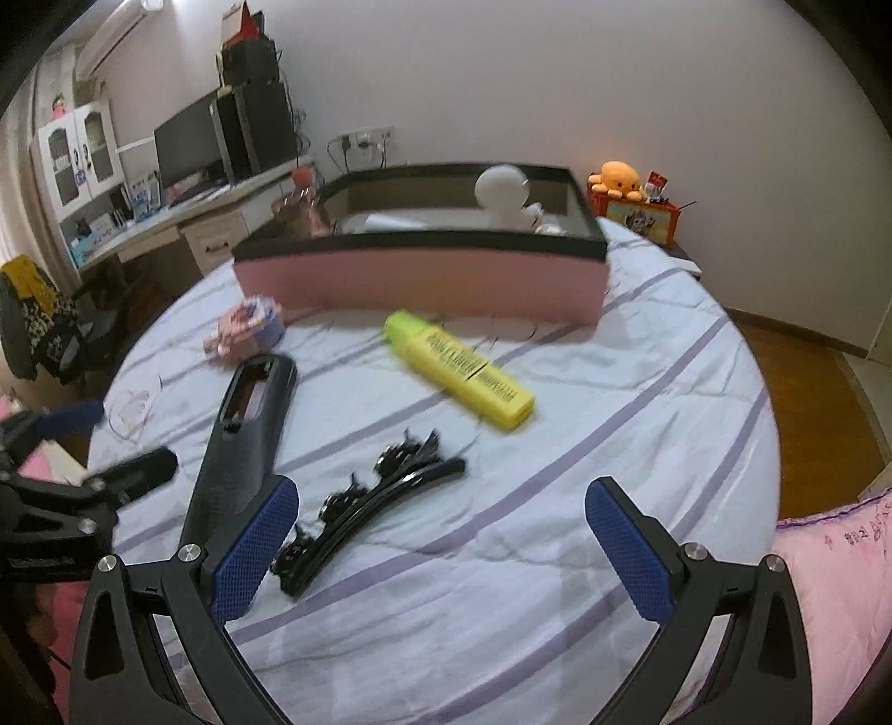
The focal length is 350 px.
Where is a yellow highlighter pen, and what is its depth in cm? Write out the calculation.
Position in the image: (456, 368)
Endpoints: (442, 391), (471, 349)
Apparent size = sqrt((471 - 442)^2 + (391 - 349)^2) = 51 px
Actual size: about 2.6 cm
Distance from the camera = focal length * actual size / apparent size = 350 * 2.6 / 51 = 17.8 cm
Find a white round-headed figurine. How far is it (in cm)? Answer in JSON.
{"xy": [501, 195], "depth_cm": 25.1}
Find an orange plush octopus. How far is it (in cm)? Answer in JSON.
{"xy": [615, 178], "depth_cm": 87.9}
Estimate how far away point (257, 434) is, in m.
0.148
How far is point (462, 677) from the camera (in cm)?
8.0
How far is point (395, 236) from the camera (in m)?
0.195
